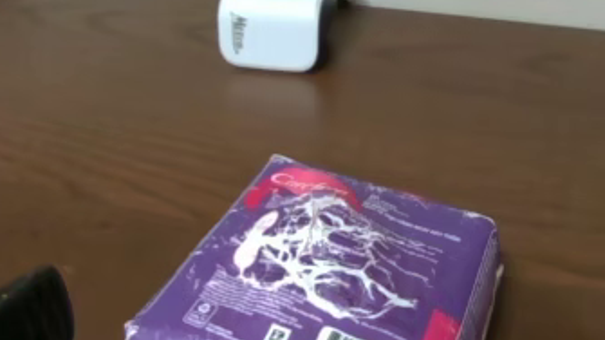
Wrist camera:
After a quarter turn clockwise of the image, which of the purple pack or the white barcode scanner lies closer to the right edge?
The white barcode scanner
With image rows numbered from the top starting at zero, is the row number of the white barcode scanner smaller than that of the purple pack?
Yes
